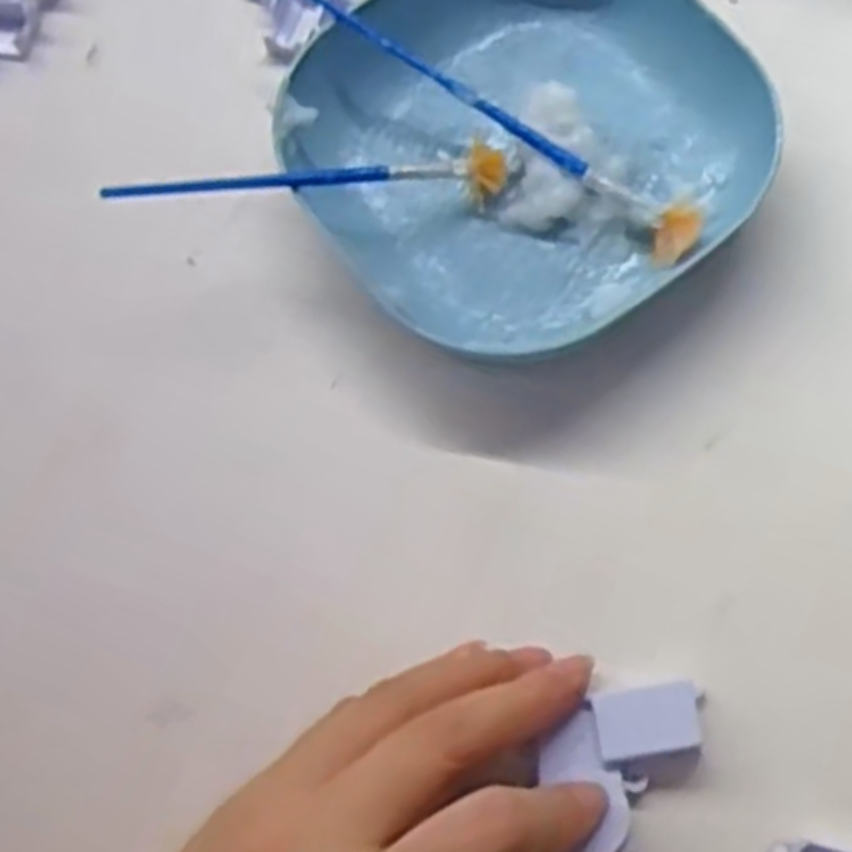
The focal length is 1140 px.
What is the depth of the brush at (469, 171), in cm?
35.1
